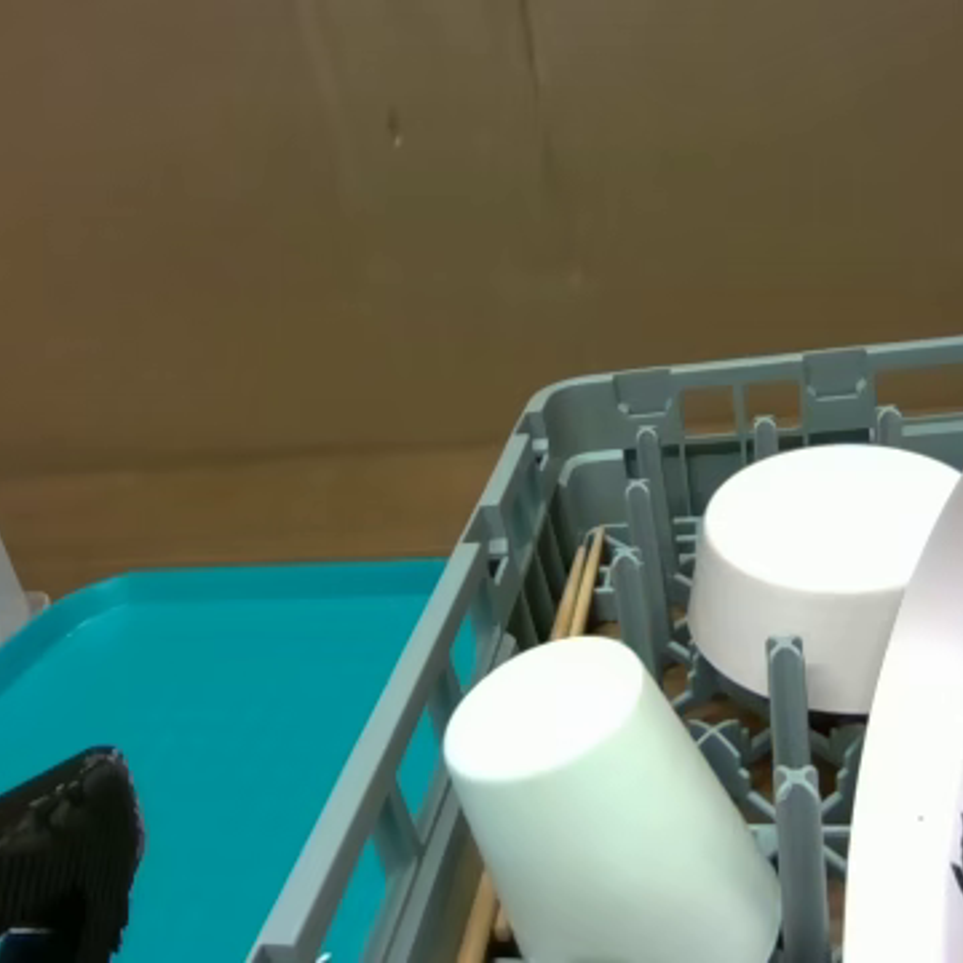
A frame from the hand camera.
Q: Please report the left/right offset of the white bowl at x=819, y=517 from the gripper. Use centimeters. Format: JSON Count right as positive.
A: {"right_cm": 9.5}
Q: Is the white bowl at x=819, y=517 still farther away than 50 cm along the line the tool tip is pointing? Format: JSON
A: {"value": false}
